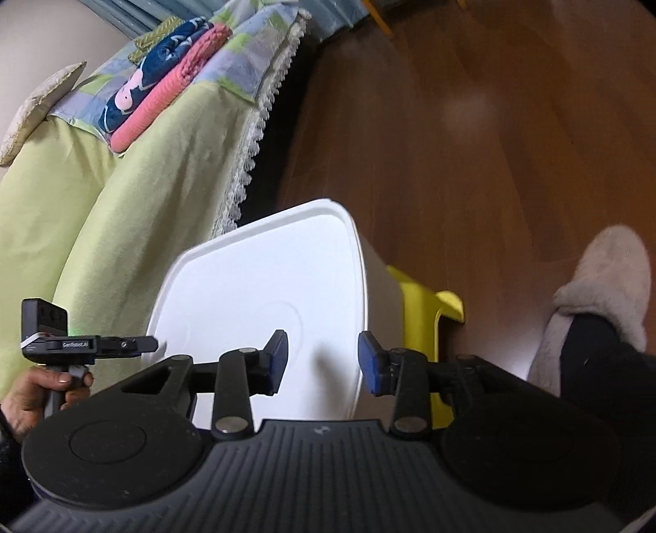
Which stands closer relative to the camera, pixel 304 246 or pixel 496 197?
pixel 304 246

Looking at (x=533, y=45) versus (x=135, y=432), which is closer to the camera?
(x=135, y=432)

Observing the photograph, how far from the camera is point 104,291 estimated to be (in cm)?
42.9

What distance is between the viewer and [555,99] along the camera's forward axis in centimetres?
43.1

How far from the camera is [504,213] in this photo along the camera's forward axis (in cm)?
43.1

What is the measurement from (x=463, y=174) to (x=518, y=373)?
0.368 metres

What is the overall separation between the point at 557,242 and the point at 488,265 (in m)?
0.119

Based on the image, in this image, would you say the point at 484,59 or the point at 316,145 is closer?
the point at 484,59

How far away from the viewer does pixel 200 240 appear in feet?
2.049

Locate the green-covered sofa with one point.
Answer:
[135,181]

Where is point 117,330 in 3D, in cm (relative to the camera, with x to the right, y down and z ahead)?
(-34.9, 12.0, 43.5)

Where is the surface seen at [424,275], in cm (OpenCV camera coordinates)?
(17.0, 2.4, 48.2)

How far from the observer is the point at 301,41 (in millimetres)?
1257

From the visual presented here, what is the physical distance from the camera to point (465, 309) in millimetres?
410

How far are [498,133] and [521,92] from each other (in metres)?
0.151

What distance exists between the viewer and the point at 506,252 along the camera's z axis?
40.5cm

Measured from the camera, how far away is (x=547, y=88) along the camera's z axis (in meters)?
0.452

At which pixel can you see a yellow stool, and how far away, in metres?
(427, 304), 0.316 metres

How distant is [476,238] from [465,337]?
161 millimetres
